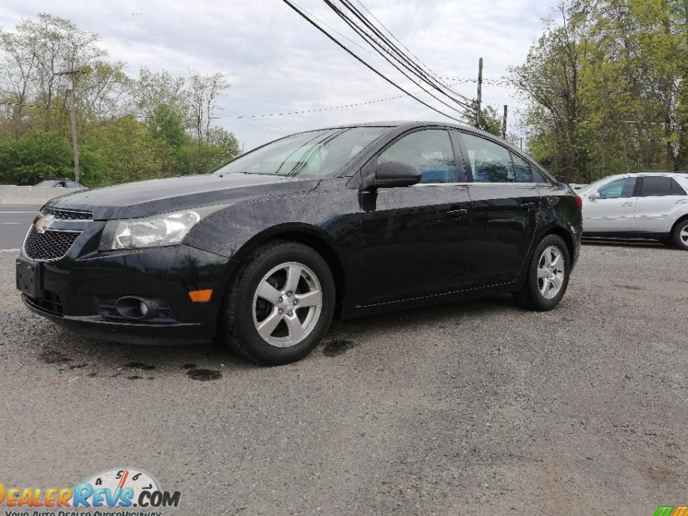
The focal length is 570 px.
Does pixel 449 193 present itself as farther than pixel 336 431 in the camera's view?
Yes

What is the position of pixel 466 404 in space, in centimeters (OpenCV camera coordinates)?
(63, 76, 295)

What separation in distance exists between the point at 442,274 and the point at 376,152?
103 centimetres

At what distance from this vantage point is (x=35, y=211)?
18915 millimetres

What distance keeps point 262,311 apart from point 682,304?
14.8 ft

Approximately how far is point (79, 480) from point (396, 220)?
246cm

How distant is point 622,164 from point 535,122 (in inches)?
307

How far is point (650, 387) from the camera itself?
129 inches

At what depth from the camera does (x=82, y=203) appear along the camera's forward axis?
331cm

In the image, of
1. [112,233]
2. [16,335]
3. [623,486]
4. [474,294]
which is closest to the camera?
[623,486]

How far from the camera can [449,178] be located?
437 cm

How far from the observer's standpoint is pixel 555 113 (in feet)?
139

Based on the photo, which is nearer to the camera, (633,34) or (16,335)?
(16,335)

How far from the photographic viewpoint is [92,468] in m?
2.19

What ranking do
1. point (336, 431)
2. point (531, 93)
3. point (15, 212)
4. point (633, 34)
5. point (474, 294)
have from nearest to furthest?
point (336, 431) → point (474, 294) → point (15, 212) → point (633, 34) → point (531, 93)

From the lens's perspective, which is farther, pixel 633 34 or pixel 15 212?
pixel 633 34

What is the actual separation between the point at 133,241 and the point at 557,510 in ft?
7.73

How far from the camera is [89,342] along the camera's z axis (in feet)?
11.9

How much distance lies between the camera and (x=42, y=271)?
10.5 feet

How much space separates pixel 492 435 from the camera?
8.53 feet

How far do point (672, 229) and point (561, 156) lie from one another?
103 ft

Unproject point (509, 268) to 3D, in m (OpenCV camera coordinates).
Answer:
(1.38, 0.09, 4.76)

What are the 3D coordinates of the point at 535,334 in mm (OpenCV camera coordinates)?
(1464, 584, 4334)
